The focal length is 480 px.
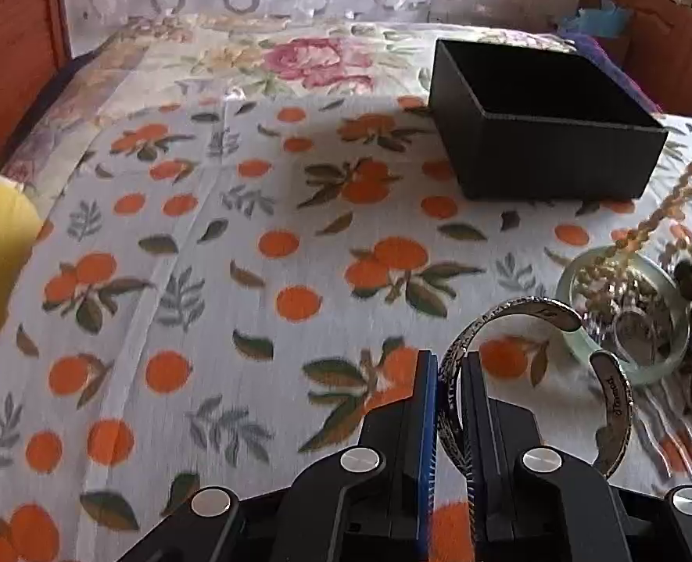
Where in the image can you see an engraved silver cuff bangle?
(529, 333)

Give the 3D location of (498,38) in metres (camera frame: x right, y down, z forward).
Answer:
(0.420, -0.708, 1.224)

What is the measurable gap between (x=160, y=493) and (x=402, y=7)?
217.2 cm

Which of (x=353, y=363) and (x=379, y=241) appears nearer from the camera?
(x=353, y=363)

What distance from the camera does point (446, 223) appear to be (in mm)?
258

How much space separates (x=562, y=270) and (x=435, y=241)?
0.228ft

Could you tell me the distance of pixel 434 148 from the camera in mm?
311

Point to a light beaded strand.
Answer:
[670, 208]

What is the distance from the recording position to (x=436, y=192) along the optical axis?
27.7 cm

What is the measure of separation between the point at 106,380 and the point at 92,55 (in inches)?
47.28

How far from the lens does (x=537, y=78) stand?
329 millimetres

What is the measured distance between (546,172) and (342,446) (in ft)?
0.628

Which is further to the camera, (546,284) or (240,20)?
(240,20)

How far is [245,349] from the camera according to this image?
20.2cm

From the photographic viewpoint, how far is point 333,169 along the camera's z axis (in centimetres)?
29.2

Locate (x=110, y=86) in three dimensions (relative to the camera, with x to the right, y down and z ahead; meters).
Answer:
(-0.515, -0.385, 0.867)

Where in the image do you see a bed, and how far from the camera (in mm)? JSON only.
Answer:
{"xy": [201, 278], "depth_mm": 229}

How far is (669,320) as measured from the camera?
191 mm

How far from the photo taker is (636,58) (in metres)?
1.548

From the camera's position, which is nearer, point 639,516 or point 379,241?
point 639,516
